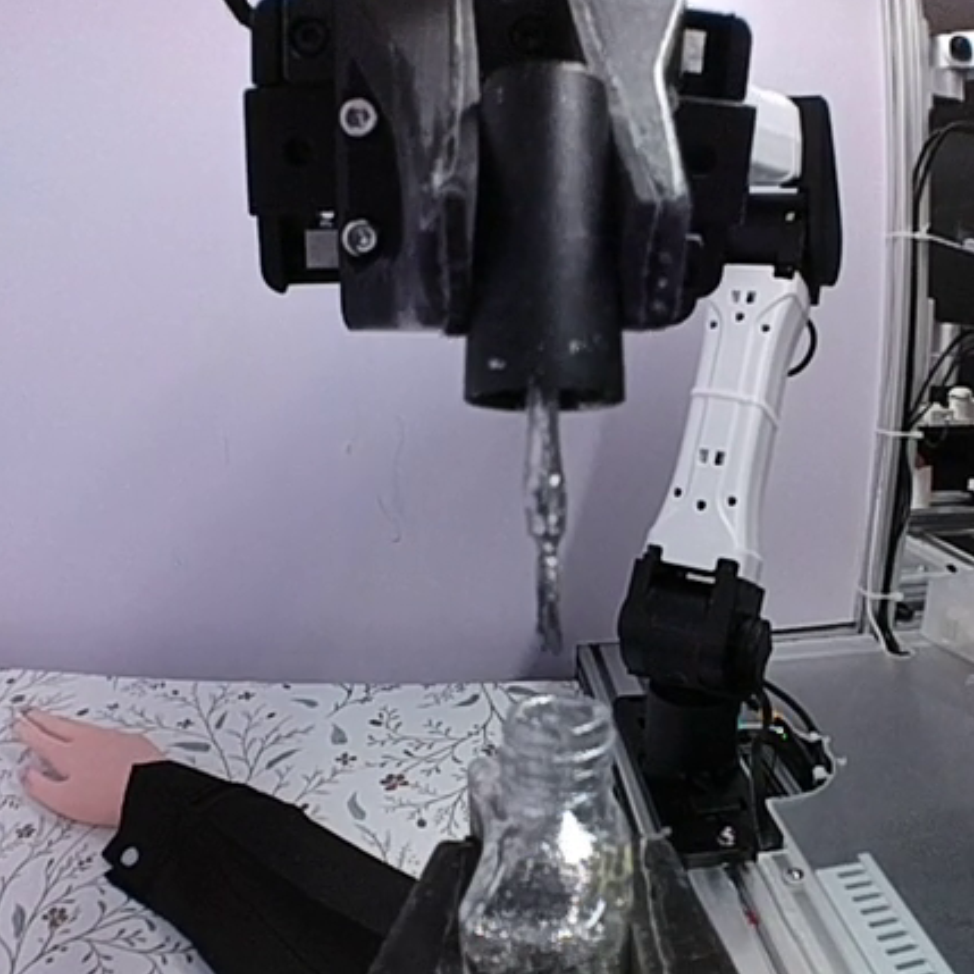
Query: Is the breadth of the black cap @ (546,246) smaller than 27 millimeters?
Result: yes
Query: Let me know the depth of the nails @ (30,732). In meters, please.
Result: Depth: 0.443 meters.
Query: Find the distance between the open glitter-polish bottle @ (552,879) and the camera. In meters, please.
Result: Roughly 0.071 meters.
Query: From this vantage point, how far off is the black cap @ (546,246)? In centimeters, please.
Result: It's about 7.1 centimeters away.
